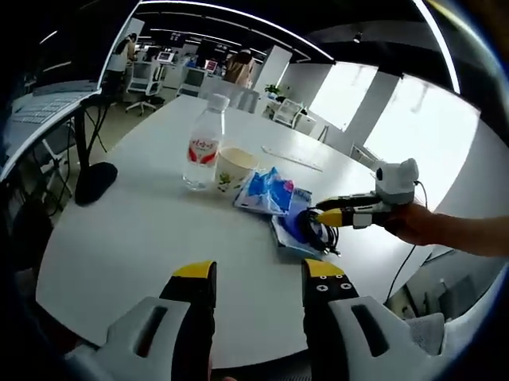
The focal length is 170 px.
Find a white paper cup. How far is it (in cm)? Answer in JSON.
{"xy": [241, 168], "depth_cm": 27.3}
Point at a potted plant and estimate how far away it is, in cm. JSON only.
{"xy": [273, 90], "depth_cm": 325.2}
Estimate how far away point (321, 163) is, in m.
0.790
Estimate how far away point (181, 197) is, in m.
0.269
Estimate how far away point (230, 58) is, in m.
2.168
